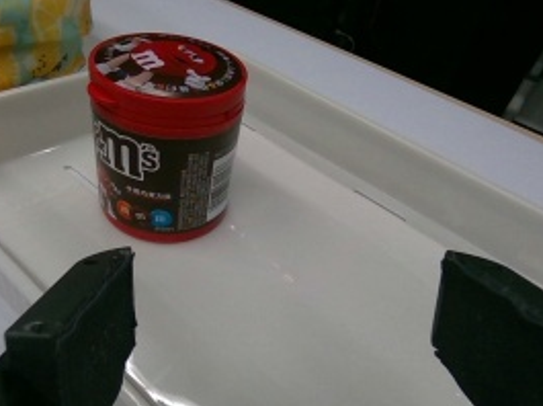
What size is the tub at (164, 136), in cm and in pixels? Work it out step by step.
Actual size: about 9.2 cm
Edge pixels: (168, 33), (168, 240)
Size in pixels = 240 - 33 = 207 px
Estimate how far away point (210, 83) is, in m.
0.174
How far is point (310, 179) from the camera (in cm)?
27.5
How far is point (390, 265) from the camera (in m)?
0.227
